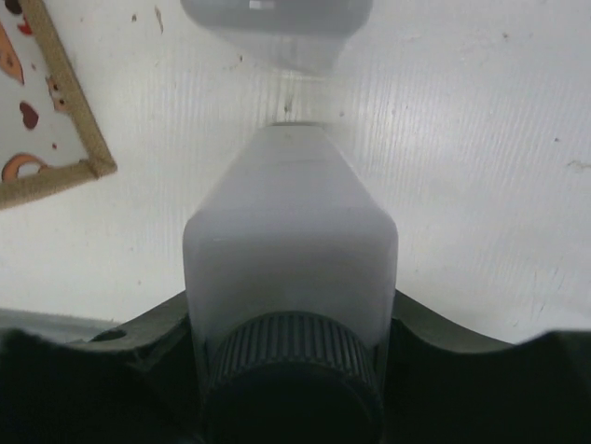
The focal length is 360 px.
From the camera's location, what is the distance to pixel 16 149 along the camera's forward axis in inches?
7.72

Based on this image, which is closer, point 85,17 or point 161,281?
point 85,17

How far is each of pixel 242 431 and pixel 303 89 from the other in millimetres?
211

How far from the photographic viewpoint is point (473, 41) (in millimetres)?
220

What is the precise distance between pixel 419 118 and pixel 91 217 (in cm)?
24.9

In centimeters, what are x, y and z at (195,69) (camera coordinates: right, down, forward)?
(-6.6, -10.0, 23.7)

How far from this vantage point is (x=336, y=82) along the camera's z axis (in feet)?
0.766

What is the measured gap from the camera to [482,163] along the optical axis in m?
0.242

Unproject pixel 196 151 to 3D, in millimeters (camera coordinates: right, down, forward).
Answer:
(-70, -49, 255)

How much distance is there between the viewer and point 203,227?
0.076 meters

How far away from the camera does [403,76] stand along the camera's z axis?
229mm

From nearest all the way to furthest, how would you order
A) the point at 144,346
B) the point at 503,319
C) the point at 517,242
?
the point at 144,346 → the point at 517,242 → the point at 503,319

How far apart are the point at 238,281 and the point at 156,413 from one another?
29 mm

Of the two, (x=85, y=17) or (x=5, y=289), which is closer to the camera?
(x=85, y=17)

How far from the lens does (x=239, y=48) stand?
0.759ft

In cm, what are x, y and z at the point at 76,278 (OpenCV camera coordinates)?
(-17.9, 4.6, 29.6)

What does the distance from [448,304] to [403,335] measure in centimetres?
22.6

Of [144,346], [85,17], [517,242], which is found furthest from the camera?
[517,242]

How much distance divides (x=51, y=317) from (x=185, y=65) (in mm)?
243

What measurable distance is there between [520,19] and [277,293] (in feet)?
0.776

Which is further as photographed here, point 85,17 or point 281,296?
point 85,17

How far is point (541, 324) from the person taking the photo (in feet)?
0.908

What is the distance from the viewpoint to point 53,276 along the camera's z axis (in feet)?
0.973
